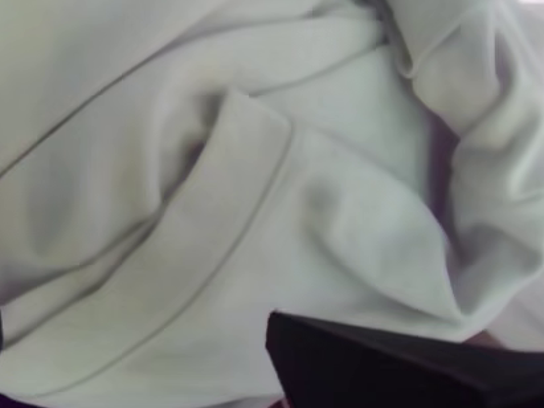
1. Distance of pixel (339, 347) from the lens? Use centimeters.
8.4 cm
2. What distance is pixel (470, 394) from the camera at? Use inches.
2.1 in
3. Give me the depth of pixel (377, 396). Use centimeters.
7.2 cm
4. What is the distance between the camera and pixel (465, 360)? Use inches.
2.5 in
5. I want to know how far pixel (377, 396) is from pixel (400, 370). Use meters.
0.008 m
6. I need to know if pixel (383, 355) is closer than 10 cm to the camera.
Yes
